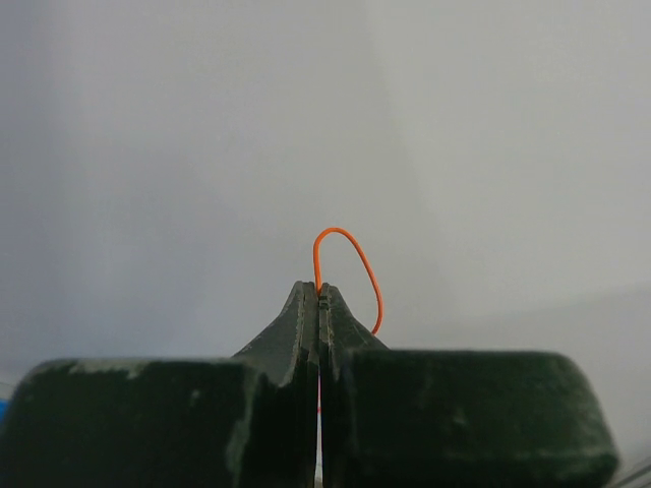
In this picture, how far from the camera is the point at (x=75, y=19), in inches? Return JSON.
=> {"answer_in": 13.8}
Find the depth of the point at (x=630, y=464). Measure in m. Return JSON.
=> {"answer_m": 0.753}
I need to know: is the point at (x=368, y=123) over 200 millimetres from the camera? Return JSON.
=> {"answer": true}
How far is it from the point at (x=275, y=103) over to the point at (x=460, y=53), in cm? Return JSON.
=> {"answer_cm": 18.2}
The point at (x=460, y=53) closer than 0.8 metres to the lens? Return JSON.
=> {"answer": true}
